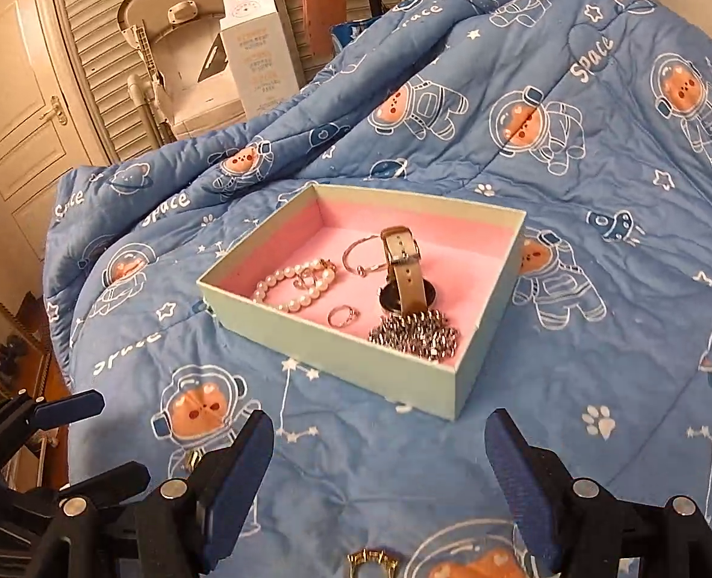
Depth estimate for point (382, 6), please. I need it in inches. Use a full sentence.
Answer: The estimated depth of point (382, 6) from the camera is 33 inches.
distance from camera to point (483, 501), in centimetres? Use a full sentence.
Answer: In this image, the depth of point (483, 501) is roughly 15 centimetres.
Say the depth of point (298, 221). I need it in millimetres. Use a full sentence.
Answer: The distance between the lens and point (298, 221) is 341 millimetres.
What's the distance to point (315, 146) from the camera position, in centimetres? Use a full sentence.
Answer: The distance from the camera to point (315, 146) is 45 centimetres.
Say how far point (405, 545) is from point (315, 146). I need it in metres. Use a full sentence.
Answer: Point (315, 146) lies at a distance from point (405, 545) of about 0.43 metres.
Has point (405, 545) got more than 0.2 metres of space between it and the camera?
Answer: Nope
